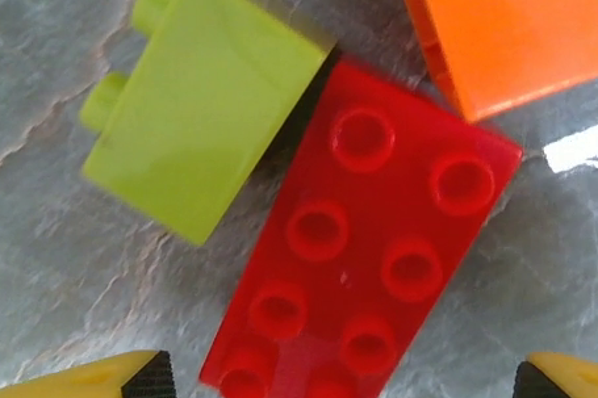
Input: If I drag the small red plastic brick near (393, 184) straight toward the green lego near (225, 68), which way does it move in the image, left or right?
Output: left
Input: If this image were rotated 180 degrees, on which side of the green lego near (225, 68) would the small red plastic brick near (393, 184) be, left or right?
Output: left
